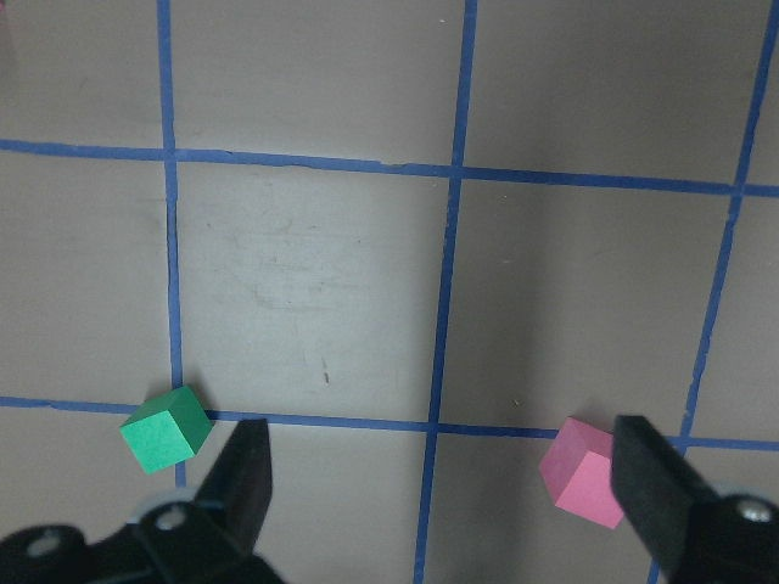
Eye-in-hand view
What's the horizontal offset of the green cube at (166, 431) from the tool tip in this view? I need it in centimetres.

Left by 21.8 cm.

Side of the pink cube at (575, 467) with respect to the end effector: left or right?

Right.

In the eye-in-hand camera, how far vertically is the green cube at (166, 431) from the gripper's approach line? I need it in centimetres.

Down by 14.7 cm.

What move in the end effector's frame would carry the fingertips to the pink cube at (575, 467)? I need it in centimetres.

Right by 13.1 cm, then down by 17.6 cm, then forward by 29.7 cm.

